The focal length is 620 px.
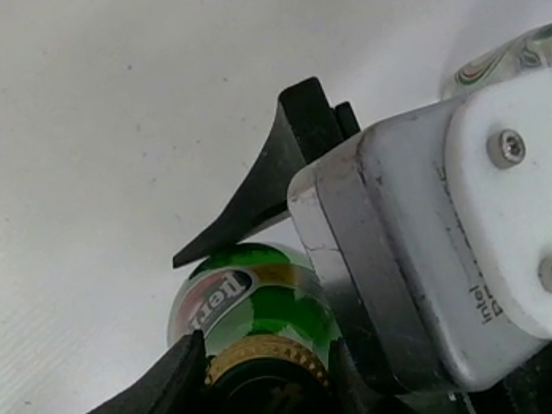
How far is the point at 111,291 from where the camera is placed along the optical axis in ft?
1.40

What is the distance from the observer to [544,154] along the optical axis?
0.313 feet

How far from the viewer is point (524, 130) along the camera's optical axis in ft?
0.31

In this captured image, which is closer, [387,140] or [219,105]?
[387,140]

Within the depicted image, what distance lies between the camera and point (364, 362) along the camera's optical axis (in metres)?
0.10

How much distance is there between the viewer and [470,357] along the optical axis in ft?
0.27

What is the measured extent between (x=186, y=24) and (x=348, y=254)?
40.0 cm

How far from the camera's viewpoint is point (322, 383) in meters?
0.11

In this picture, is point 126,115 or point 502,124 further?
point 126,115

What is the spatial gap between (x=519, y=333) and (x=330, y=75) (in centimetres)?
42.7

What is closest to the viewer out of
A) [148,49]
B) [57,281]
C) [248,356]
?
[248,356]

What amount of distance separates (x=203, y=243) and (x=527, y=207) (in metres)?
0.15

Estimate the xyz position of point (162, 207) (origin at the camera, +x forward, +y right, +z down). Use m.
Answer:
(0.444, -0.080, 0.001)

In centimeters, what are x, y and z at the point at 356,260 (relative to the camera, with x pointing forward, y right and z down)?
(9.4, 1.2, 0.8)

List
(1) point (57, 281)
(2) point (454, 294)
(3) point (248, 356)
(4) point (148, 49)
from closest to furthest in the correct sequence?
(2) point (454, 294) → (3) point (248, 356) → (1) point (57, 281) → (4) point (148, 49)

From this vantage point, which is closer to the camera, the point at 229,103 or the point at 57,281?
the point at 57,281

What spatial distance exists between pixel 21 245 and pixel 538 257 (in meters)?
0.38

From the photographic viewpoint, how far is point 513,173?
9.1cm

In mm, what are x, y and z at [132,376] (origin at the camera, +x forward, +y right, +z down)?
(426, -100, 118)

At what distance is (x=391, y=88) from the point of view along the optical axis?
0.51 metres

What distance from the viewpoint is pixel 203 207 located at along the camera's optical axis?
1.490ft

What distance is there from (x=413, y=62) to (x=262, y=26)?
130 millimetres

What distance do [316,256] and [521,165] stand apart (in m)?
0.03
